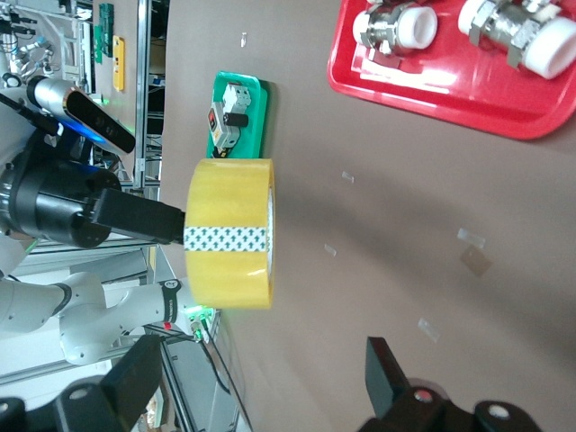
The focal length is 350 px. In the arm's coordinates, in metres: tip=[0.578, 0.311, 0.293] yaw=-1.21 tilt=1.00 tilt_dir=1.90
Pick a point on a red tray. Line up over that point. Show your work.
Red tray: at (459, 83)
Going straight down, the gripper lands at: (540, 262)
Gap right in the image: about -0.086 m
Gap up in the image: about 0.185 m
Image right, in the arm's axes = (cos(yaw), sin(yaw)) = (cos(-1.21), sin(-1.21)) = (0.353, -0.936)
Image up, in the arm's axes = (-sin(yaw), cos(yaw)) = (0.936, 0.353)
Move = gap right * image right + gap up * image up = -0.086 * (0.353, -0.936) + 0.185 * (0.936, 0.353) = (0.143, 0.146) m
Goal = tip + move = (0.578, 0.311) + (0.143, 0.146) = (0.721, 0.457) m
Length of the move = sqrt(0.143^2 + 0.146^2) = 0.204 m
Lined up before the move (within 0.02 m)? 0.204 >= 0.02, so no
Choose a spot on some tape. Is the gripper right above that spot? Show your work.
Tape: at (229, 231)
Going straight down, the gripper lands at: (540, 262)
Gap right in the image: about -0.067 m
Gap up in the image: about 0.046 m
Image right, in the arm's axes = (cos(yaw), sin(yaw)) = (cos(-1.21), sin(-1.21)) = (0.353, -0.936)
Image up, in the arm's axes = (-sin(yaw), cos(yaw)) = (0.936, 0.353)
Move = gap right * image right + gap up * image up = -0.067 * (0.353, -0.936) + 0.046 * (0.936, 0.353) = (0.019, 0.079) m
Goal = tip + move = (0.578, 0.311) + (0.019, 0.079) = (0.597, 0.390) m
Length of the move = sqrt(0.019^2 + 0.079^2) = 0.081 m
Lined up (within 0.02 m)? 0.081 >= 0.02, so no
